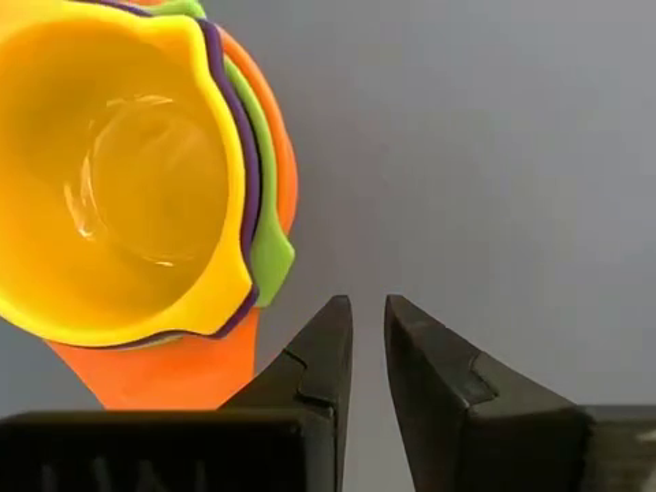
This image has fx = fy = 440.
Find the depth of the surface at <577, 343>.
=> About 0.158 meters from the camera.
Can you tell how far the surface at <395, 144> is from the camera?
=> 0.157 meters.
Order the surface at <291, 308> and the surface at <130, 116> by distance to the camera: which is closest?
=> The closer one is the surface at <130, 116>.
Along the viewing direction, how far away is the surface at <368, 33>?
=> Estimated at 0.154 meters.
